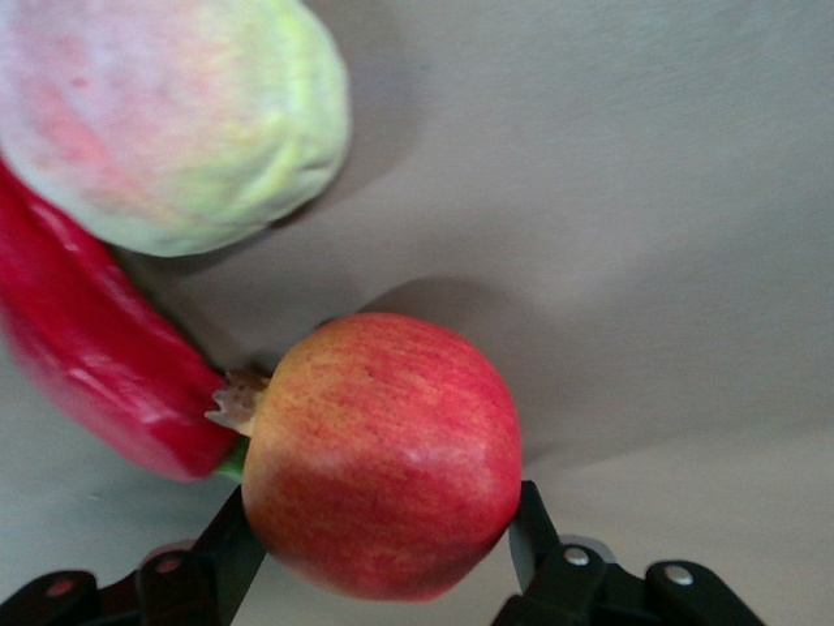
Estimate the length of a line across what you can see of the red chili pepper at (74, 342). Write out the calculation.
True span ≈ 4.1 cm
Edges: (33, 380), (135, 289)
Apparent span = √((135 - 33)² + (380 - 289)²) = 137 px
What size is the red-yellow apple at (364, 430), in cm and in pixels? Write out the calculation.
True span ≈ 7.2 cm
Edges: (312, 331), (448, 589)
Apparent span = √((448 - 312)² + (589 - 331)²) = 292 px
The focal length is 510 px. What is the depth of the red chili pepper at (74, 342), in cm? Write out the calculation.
Depth = focal length × true span / apparent span = 510 × 4.1 / 137 = 15.3 cm
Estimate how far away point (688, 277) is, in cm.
15.5
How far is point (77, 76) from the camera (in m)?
0.094
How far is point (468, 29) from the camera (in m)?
0.140
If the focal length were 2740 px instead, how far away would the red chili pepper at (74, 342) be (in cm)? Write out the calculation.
Depth = focal length × true span / apparent span = 2740 × 4.1 / 137 = 82.0 cm
